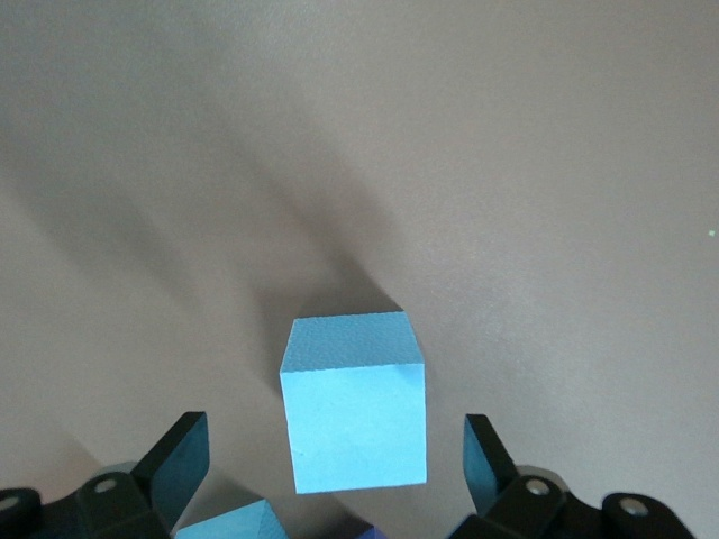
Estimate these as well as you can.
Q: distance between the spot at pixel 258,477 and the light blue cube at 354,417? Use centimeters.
Approx. 11.5 cm
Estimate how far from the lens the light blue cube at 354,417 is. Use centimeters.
Approx. 18.4 cm
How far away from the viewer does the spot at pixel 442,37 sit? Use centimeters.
Approx. 19.9 cm
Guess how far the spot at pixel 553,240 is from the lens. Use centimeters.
Approx. 22.7 cm
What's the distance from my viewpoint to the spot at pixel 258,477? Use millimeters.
Approx. 260 mm
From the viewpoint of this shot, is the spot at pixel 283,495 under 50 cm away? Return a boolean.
True
